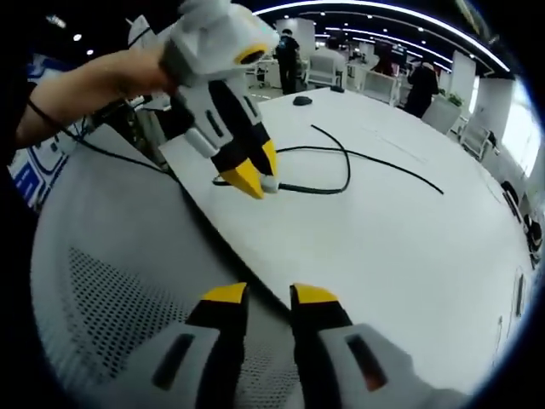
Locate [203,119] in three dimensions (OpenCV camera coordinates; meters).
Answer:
(-0.052, -0.066, 0.119)

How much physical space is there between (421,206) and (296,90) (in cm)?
358.9

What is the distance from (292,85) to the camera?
291.3 cm

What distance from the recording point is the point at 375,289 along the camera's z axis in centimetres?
20.8

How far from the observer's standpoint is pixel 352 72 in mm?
3726

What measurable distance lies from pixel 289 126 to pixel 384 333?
57.7 cm

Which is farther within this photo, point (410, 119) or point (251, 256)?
point (410, 119)

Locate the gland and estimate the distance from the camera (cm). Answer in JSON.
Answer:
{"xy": [268, 183], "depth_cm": 18.0}

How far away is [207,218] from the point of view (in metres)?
0.311

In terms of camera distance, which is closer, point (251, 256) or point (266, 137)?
point (266, 137)

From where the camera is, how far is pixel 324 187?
0.346 m

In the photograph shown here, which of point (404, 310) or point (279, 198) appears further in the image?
point (279, 198)

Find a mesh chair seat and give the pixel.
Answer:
[111,281]

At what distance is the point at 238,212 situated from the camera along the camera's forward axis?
1.030 ft

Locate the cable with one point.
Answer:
(375, 162)

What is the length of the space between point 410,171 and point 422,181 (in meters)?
0.044

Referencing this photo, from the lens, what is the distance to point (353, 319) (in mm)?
184

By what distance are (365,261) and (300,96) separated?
2.363ft

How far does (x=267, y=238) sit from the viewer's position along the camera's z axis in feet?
0.910

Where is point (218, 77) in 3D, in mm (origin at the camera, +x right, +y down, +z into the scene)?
(-43, -104, 113)
